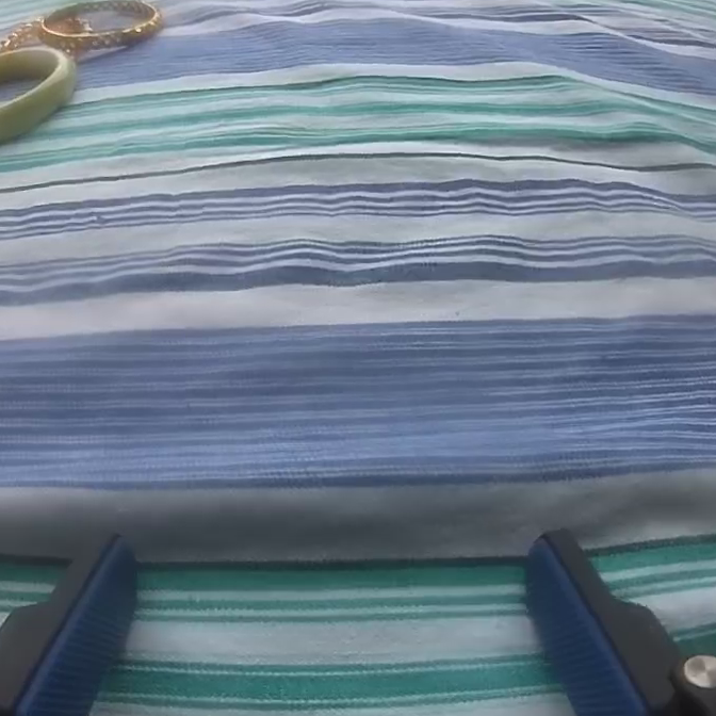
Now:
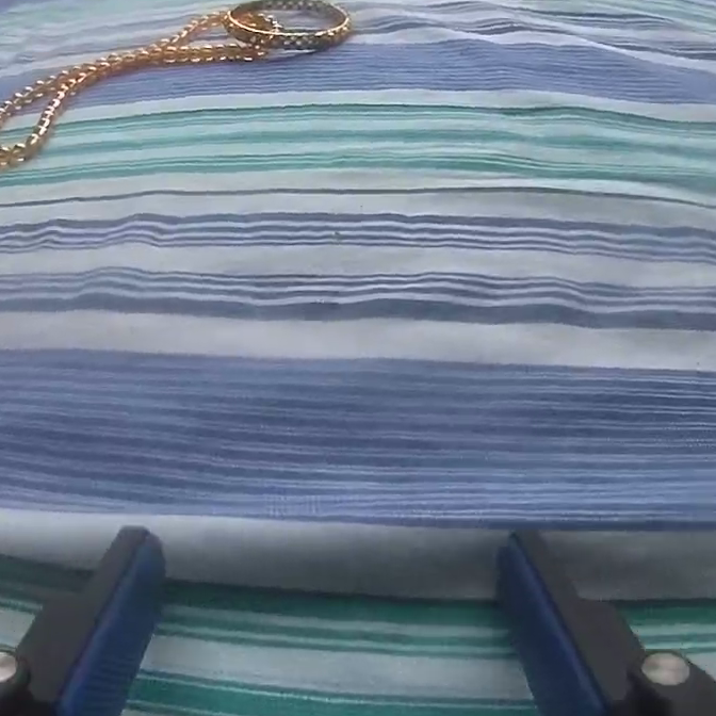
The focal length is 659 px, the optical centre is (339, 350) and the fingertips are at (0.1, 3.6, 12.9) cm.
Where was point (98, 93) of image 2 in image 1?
out of view
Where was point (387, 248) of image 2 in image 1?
[144, 227]
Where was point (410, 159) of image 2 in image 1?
[187, 140]
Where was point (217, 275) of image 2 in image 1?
out of view
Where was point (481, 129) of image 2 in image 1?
[262, 105]
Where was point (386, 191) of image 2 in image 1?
[156, 174]
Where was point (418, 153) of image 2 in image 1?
[195, 135]
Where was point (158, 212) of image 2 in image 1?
out of view
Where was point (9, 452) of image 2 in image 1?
out of view
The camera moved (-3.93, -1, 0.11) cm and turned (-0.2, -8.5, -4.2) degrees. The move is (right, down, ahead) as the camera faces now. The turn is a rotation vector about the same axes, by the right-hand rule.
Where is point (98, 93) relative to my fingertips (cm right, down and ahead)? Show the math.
Match in image 1: out of view, so can't triangulate
Depth by eye ≈ 28.9 cm
Right of the camera ≈ -11.8 cm
Down from the camera ≈ -12.6 cm
Offset = (right, down, depth) - fingertips = (-11.8, -12.6, 28.9) - (0.1, 3.6, 12.9) = (-11.9, -16.2, 16.0) cm
If I closed now, would that point be between the fingertips? no
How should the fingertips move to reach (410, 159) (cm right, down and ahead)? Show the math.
Match in image 1: (187, 140)
Lens distortion: too large to triangulate
Depth by eye ≈ 21.8 cm
Right of the camera ≈ 2.5 cm
Down from the camera ≈ -6.5 cm
Offset = (right, down, depth) - fingertips = (2.5, -6.5, 21.8) - (0.1, 3.6, 12.9) = (2.4, -10.1, 8.9) cm
If I closed now, would that point be between the fingertips? no
